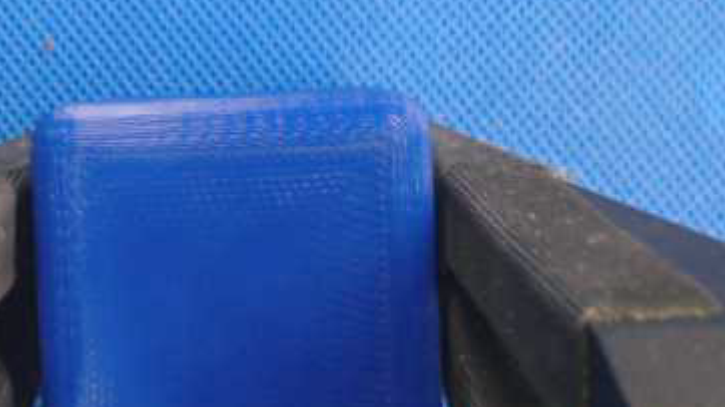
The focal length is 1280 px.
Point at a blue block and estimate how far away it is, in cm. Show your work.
Pixel: (239, 283)
Opposite edges: (40, 296), (432, 279)
Apparent span = √((432 - 40)² + (296 - 279)²) = 392 px
Actual span ≈ 4.1 cm
Distance from the camera = focal length × actual span / apparent span = 1280 × 4.1 / 392 = 13.4 cm
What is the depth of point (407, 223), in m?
0.13
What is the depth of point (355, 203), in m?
0.13
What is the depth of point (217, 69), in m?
0.17
